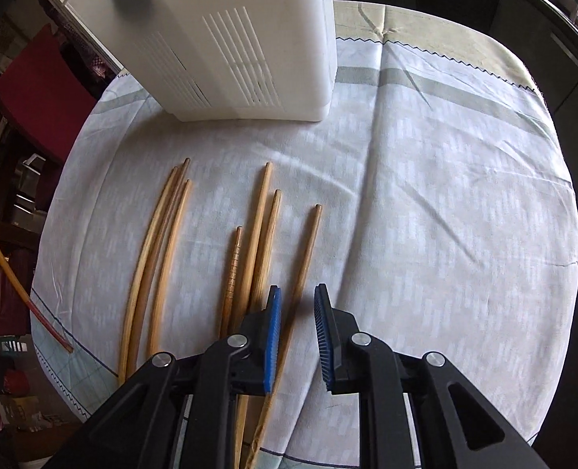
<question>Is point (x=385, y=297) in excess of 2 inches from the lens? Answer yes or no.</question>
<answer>yes</answer>
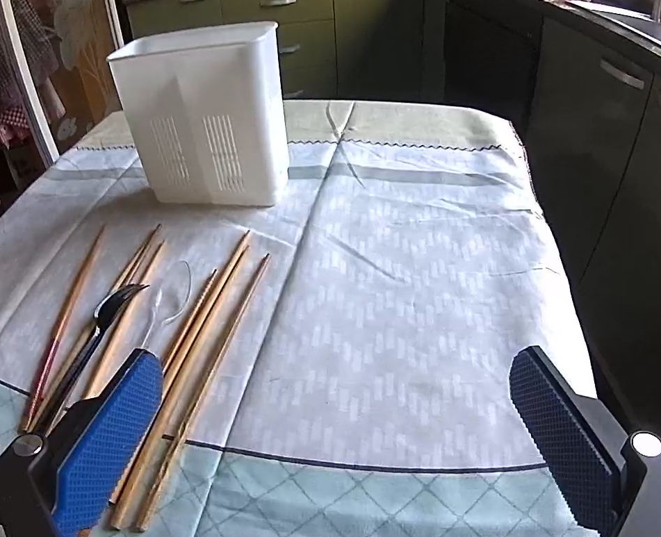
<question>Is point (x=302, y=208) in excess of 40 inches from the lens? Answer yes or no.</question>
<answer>no</answer>
